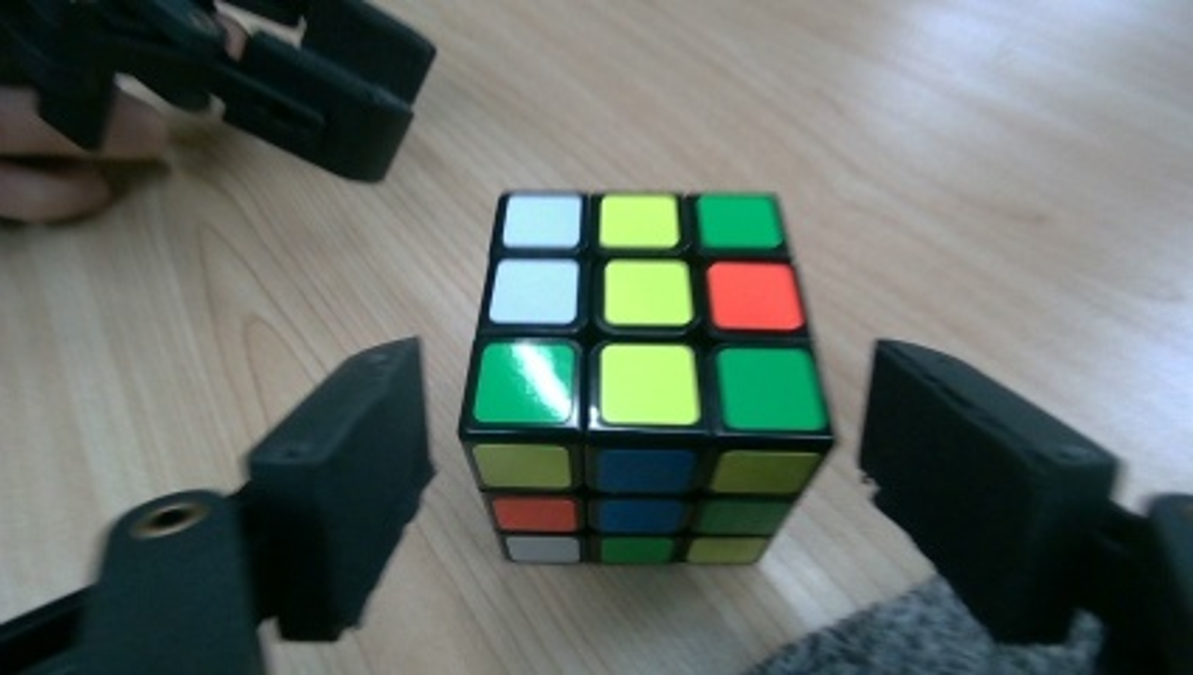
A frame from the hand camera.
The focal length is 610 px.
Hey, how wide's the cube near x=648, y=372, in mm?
Roughly 53 millimeters.
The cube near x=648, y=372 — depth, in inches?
Approximately 3.7 inches.
